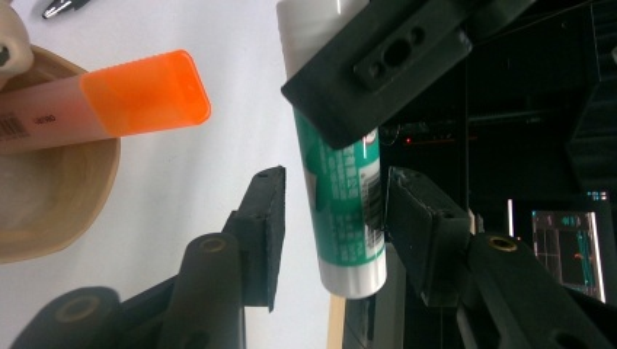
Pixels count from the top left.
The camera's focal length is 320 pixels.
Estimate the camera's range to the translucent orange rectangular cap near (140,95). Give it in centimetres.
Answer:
about 10.1 centimetres
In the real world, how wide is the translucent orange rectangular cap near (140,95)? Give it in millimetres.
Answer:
about 23 millimetres
